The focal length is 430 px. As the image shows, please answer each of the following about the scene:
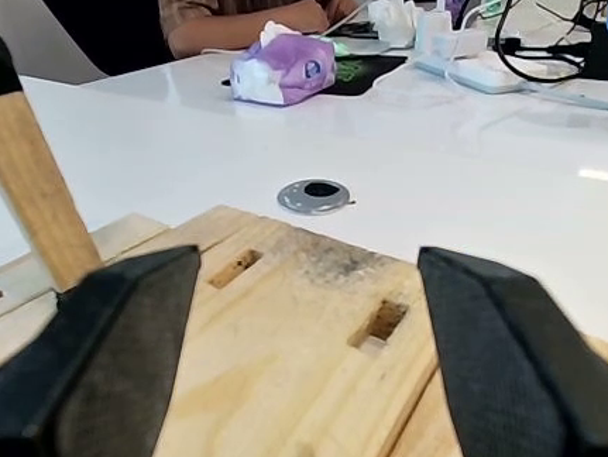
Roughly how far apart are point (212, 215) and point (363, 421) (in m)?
0.173

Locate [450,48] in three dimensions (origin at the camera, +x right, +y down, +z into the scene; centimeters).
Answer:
(21.1, -25.9, 63.2)

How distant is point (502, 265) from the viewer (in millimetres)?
82

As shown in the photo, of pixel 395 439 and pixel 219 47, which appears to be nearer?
pixel 395 439

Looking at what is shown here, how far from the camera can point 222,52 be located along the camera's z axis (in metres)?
0.935

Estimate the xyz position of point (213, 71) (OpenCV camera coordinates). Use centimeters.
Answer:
(-16.6, -28.8, 79.2)

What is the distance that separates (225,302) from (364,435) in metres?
0.092

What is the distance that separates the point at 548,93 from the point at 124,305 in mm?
628

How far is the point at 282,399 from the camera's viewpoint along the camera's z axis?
0.518 feet

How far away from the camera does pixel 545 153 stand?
407mm

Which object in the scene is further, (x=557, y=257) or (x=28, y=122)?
(x=557, y=257)

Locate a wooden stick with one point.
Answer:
(30,186)

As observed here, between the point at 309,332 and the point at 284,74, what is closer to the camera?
the point at 309,332

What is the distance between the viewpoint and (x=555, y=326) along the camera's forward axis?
64mm

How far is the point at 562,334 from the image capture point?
6.3cm

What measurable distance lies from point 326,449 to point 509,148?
0.371m

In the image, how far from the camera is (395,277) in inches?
8.39

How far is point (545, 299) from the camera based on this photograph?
69 mm
